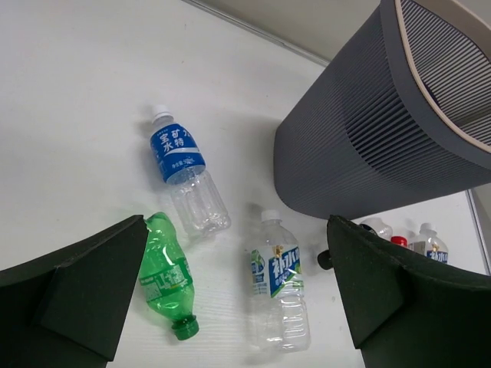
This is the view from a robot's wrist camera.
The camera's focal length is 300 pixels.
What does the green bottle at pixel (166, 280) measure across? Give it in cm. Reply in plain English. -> The green bottle at pixel (166, 280) is roughly 5.8 centimeters across.
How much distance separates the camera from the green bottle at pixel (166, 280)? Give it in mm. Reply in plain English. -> The green bottle at pixel (166, 280) lies at roughly 354 millimeters from the camera.
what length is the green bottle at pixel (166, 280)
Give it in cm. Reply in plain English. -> End to end, the green bottle at pixel (166, 280) spans about 15.3 centimeters.
